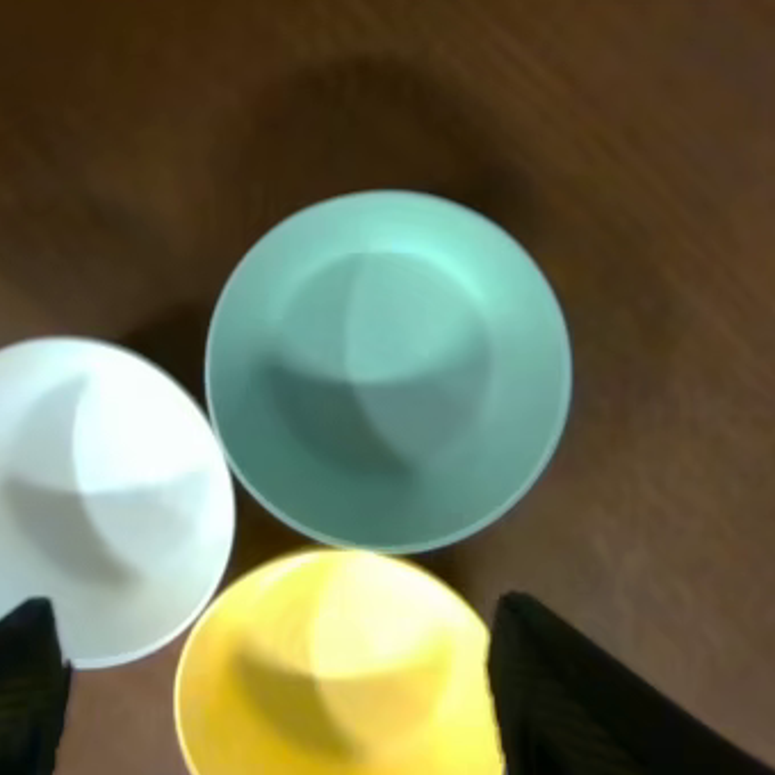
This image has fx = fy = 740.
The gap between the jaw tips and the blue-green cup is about 204 millimetres.
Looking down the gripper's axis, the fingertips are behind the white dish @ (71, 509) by 183 millimetres.
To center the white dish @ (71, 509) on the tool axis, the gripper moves 89 millimetres to the left and 116 millimetres down.
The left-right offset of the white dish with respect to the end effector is 89 millimetres to the left.
